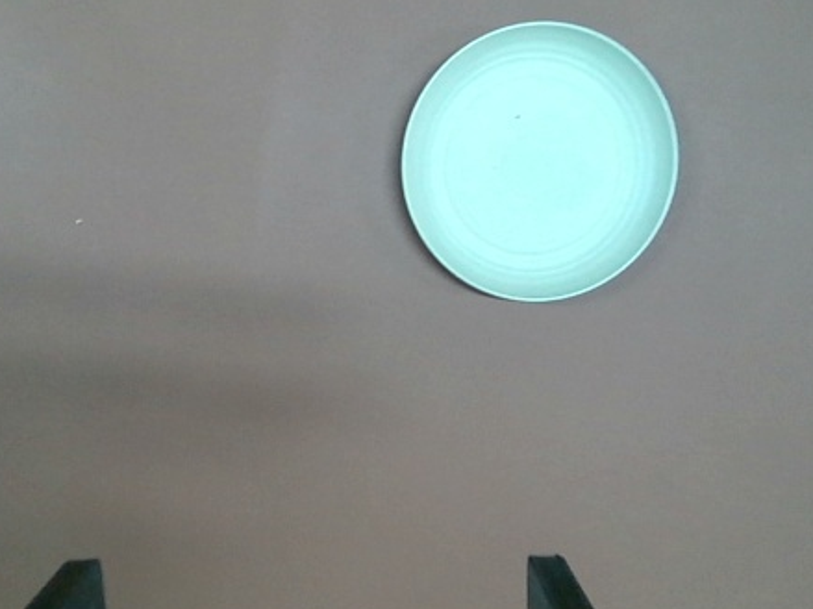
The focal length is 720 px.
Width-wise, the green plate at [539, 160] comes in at 22.5 cm.
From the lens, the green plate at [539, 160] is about 59.8 cm away.
